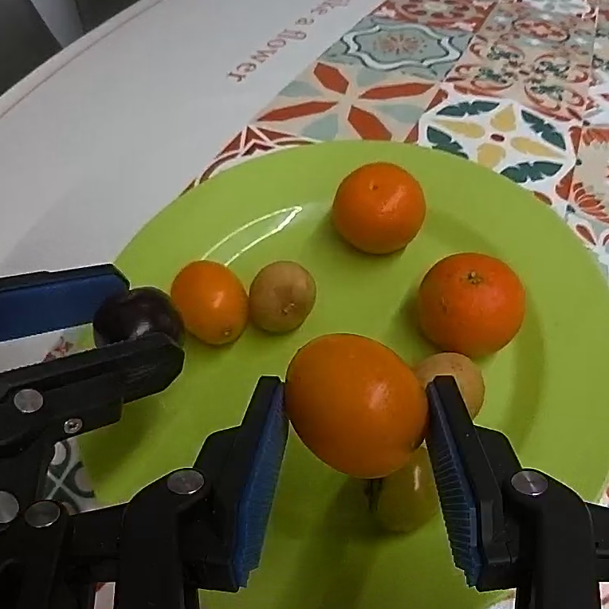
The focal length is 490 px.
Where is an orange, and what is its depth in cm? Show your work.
Pixel: (355, 405)
Edge pixels: (293, 357), (415, 449)
Size in the image = sqrt((415 - 293)^2 + (449 - 357)^2) = 153 px
Actual size: about 3.6 cm
Depth = focal length * actual size / size in the image = 490 * 3.6 / 153 = 11.5 cm
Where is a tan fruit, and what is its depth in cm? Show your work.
Pixel: (280, 300)
Edge pixels: (282, 261), (282, 332)
Size in the image = 332 - 261 = 71 px
Actual size: about 2.8 cm
Depth = focal length * actual size / size in the image = 490 * 2.8 / 71 = 19.3 cm
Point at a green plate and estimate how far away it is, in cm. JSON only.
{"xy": [333, 578], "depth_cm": 13.1}
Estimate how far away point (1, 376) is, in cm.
8.9
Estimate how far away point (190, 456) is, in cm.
16.6
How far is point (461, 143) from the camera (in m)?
0.284
